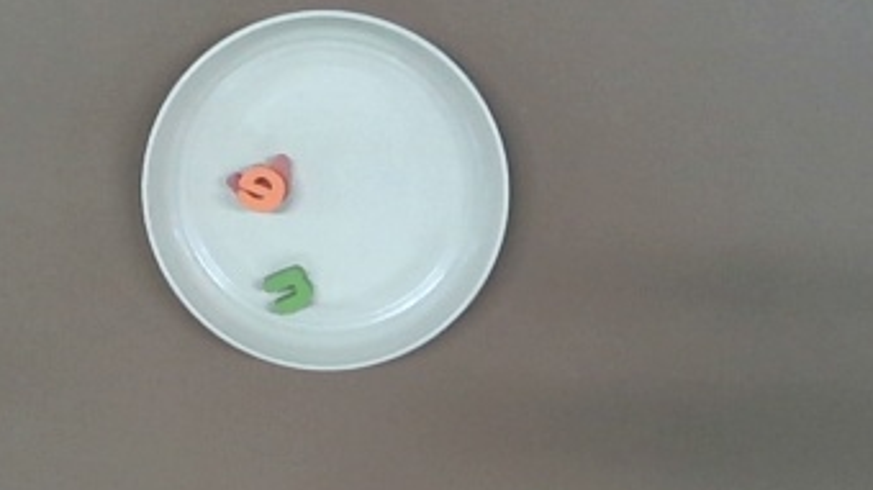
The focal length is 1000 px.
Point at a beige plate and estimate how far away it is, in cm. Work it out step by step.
Location: (409, 142)
Opposite edges: (142, 191), (509, 191)
Span in pixels = 509 − 142 = 367 px
Actual span ≈ 19.9 cm
Depth = focal length × actual span / span in pixels = 1000 × 19.9 / 367 = 54.2 cm
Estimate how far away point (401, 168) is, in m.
0.553
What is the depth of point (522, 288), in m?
0.576
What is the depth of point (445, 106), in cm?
53.8
